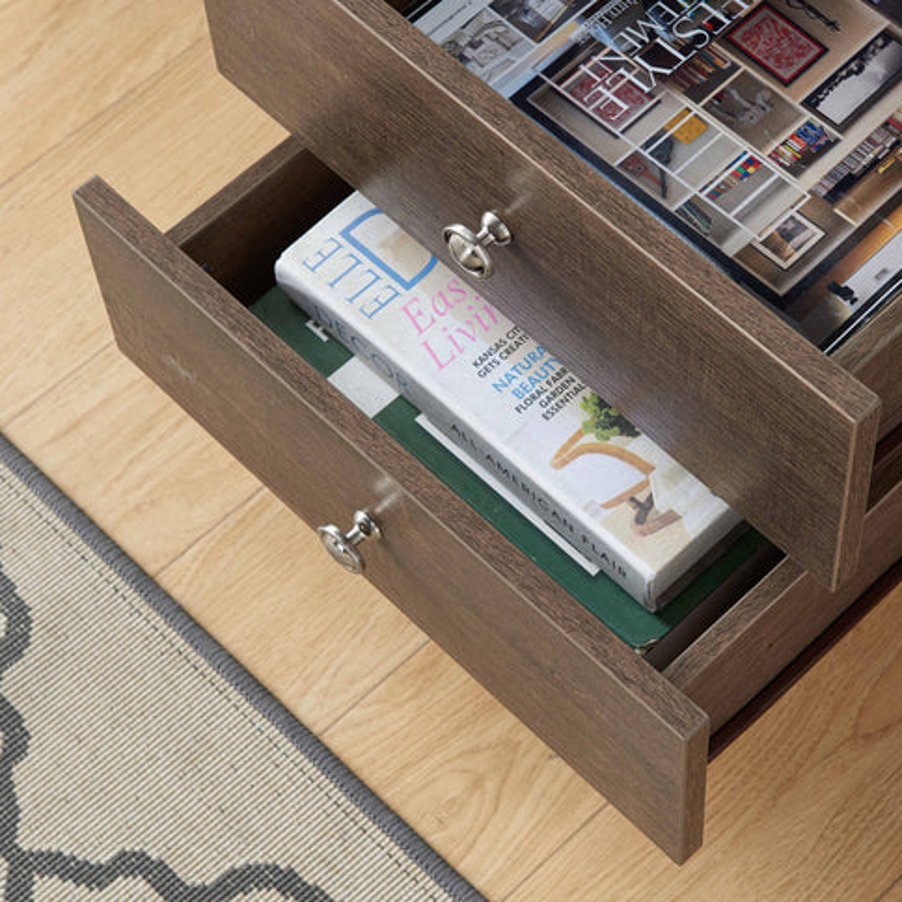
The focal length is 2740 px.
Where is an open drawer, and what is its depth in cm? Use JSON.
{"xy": [479, 561], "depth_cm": 124.4}
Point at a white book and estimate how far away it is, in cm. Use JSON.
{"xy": [507, 403], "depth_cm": 134.7}
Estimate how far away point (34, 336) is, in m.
1.707
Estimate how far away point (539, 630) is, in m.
1.246
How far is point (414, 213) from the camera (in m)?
1.314
